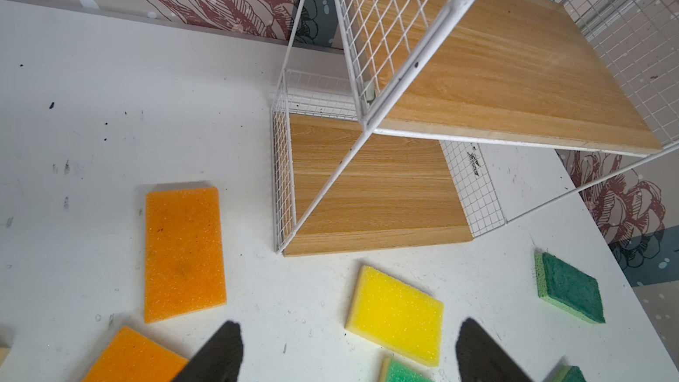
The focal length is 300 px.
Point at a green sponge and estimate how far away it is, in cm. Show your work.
Position in the image: (569, 289)
Endpoints: (535, 270), (602, 307)
Size in pixels = √((602 − 535)² + (307 − 270)²) = 77 px
Physical size ≈ 12.3 cm
Depth = focal length × physical size / size in pixels = 300 × 12.3 / 77 = 47.9 cm
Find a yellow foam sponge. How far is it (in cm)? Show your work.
Position in the image: (394, 315)
Endpoints: (354, 296), (441, 336)
Size in pixels = √((441 − 354)² + (336 − 296)²) = 96 px
Physical size ≈ 11.8 cm
Depth = focal length × physical size / size in pixels = 300 × 11.8 / 96 = 36.9 cm
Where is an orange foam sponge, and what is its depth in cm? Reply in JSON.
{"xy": [185, 262], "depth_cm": 28.8}
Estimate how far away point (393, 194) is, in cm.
43.2
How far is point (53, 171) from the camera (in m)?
0.297
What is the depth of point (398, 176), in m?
0.452
